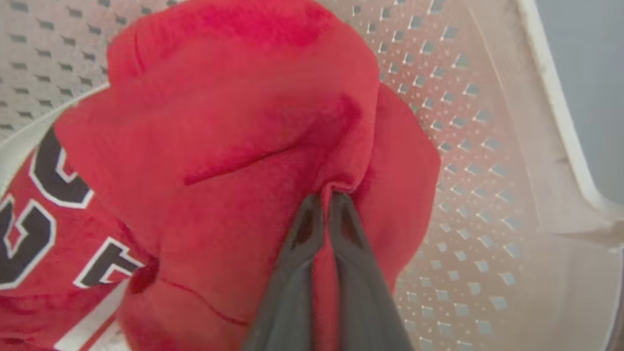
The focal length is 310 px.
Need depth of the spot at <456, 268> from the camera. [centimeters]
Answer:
~18.1 centimeters
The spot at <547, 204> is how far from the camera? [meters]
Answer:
~0.130 meters
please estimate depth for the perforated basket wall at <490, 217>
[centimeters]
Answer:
~16.4 centimeters
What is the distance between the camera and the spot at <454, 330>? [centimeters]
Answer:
~15.7 centimeters
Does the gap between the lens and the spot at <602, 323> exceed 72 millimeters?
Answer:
yes
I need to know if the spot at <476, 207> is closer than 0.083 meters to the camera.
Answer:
no
